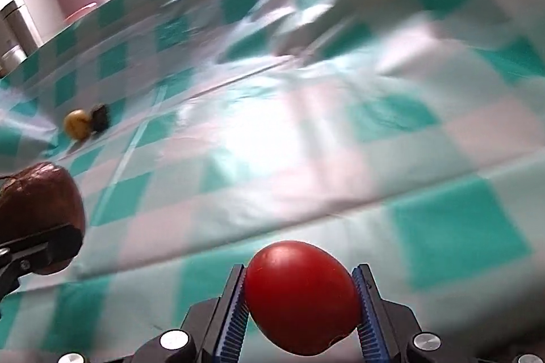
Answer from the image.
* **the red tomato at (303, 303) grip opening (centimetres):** 3.2
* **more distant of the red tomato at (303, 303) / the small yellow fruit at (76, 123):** small yellow fruit
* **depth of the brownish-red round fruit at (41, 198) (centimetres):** 14.7
